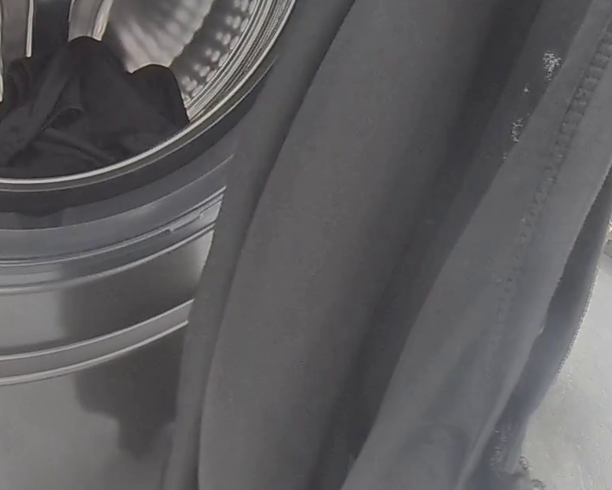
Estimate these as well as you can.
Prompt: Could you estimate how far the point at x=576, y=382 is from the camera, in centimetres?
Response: 72.9 cm

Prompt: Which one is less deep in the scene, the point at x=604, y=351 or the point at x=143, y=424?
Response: the point at x=143, y=424

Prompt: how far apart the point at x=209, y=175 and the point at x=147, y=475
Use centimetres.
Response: 27.2 cm

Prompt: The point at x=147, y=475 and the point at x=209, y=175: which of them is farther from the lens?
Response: the point at x=147, y=475

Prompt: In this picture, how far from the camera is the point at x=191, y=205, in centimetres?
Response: 25.2 cm

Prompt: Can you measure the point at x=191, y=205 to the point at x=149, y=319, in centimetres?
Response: 7.9 cm

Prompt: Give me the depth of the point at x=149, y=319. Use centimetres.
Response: 27.0 cm

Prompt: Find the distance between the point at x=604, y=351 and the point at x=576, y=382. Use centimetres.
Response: 27.4 cm

